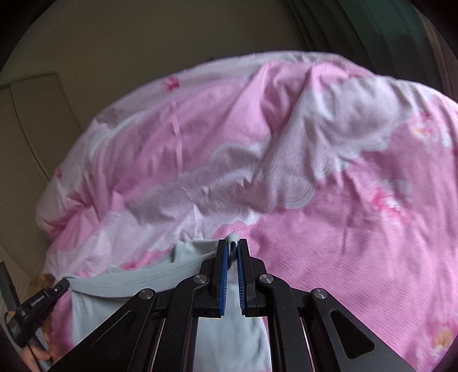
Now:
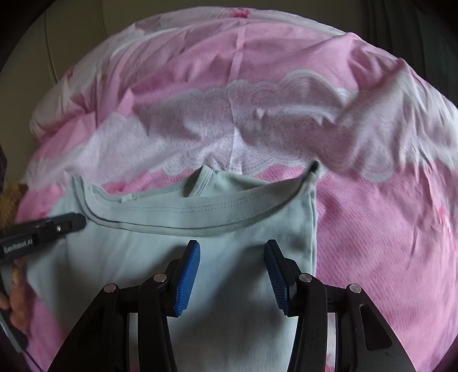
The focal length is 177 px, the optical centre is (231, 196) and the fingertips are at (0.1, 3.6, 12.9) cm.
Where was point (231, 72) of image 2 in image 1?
[177, 164]
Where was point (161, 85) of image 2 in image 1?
[137, 183]
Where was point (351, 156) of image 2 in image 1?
[272, 198]
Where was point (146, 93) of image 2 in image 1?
[128, 191]
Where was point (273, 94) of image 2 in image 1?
[208, 173]
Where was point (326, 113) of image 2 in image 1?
[247, 172]
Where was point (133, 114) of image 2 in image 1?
[125, 209]
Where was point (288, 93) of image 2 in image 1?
[218, 167]
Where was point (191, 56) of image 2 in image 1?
[148, 154]
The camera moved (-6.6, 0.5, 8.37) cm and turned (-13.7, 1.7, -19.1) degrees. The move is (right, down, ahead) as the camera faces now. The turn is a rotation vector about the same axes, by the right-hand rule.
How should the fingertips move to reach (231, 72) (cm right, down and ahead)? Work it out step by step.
Same point in image 1: (177, 164)
Lens distortion: too large to triangulate
Depth ≈ 18.3 cm
Right of the camera ≈ -0.1 cm
Down from the camera ≈ -15.7 cm
From the fingertips = (right, down, depth) - fingertips = (-0.1, -15.7, 18.3) - (0.1, 3.6, 12.9) = (-0.2, -19.3, 5.4) cm
Between the fingers? no
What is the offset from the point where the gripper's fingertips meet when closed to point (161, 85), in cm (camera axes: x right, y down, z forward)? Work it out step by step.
Same point in image 1: (137, 183)
Lens distortion: too large to triangulate
Depth ≈ 21.2 cm
Right of the camera ≈ -10.5 cm
Down from the camera ≈ -16.7 cm
From the fingertips = (right, down, depth) - fingertips = (-10.5, -16.7, 21.2) - (0.1, 3.6, 12.9) = (-10.6, -20.3, 8.3) cm
Between the fingers? no
